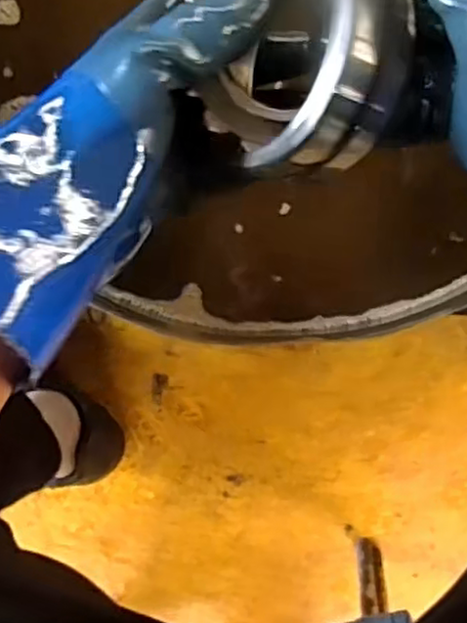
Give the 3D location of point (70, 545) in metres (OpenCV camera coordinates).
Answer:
(-0.198, 0.292, 0.857)

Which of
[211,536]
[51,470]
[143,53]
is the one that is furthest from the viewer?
[211,536]

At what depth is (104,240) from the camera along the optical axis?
289mm

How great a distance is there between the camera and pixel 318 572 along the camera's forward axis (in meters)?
0.848

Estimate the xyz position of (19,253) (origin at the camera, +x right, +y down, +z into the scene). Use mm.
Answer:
(-81, -22, 269)

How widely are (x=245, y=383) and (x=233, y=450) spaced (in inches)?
3.35

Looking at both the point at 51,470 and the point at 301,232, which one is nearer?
the point at 51,470

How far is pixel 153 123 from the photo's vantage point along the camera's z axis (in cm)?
29.4

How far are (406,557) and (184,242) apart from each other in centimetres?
49.8

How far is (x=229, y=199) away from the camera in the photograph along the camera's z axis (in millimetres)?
746

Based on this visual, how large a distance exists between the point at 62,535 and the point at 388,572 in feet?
1.368

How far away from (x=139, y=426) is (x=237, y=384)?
0.132 meters

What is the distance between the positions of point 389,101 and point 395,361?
21.97 inches

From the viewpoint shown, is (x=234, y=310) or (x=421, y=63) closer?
(x=421, y=63)

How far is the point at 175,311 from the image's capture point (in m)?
0.474

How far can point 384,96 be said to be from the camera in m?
0.284

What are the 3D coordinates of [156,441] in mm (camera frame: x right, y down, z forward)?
(-91, 161, 834)

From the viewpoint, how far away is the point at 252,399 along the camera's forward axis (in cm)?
82.1

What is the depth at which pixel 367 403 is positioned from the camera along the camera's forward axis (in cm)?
81.1

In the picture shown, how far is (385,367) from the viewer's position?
806 millimetres

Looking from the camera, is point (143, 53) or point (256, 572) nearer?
point (143, 53)

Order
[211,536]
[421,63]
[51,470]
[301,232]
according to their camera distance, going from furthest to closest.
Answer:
[211,536], [301,232], [51,470], [421,63]

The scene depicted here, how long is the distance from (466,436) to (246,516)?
1.005 feet
